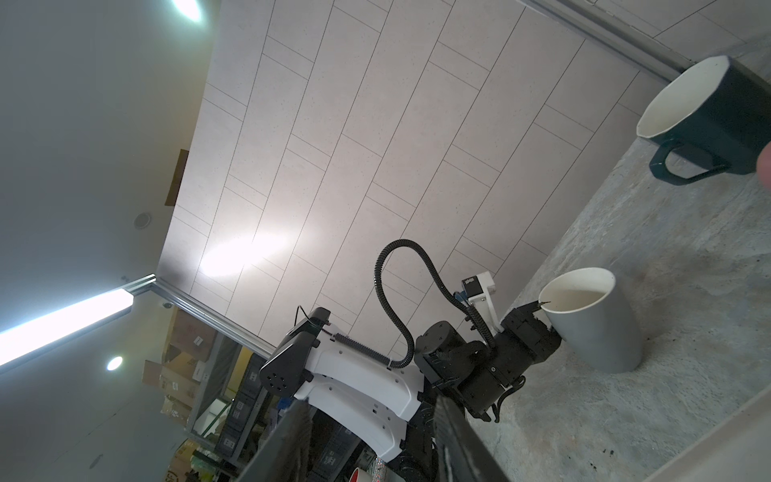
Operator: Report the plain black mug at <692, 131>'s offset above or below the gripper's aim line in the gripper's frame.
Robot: 7.3 cm up
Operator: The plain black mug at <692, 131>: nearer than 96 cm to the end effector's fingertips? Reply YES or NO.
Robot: YES
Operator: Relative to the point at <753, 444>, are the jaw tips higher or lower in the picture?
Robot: higher
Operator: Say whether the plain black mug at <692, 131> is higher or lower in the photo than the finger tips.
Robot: higher
